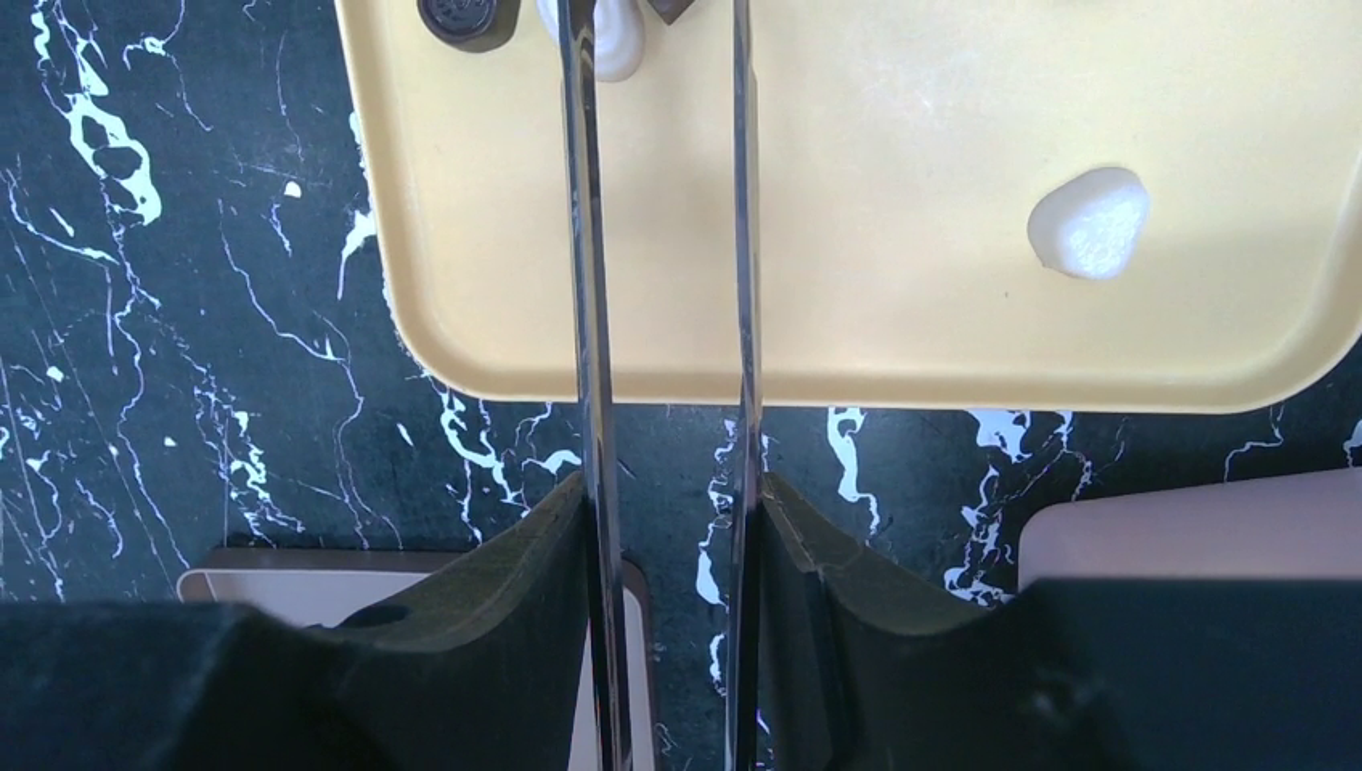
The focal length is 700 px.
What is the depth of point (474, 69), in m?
0.214
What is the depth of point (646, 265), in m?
0.233
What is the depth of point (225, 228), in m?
0.244
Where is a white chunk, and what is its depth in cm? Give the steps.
Location: (1084, 225)
Opposite edges: (1066, 274), (1108, 168)
Span in the image = sqrt((1108 - 1066)^2 + (274 - 168)^2) = 114 px
Real span ≈ 3.3 cm
Distance = focal length * real span / span in the image = 700 * 3.3 / 114 = 20.3 cm
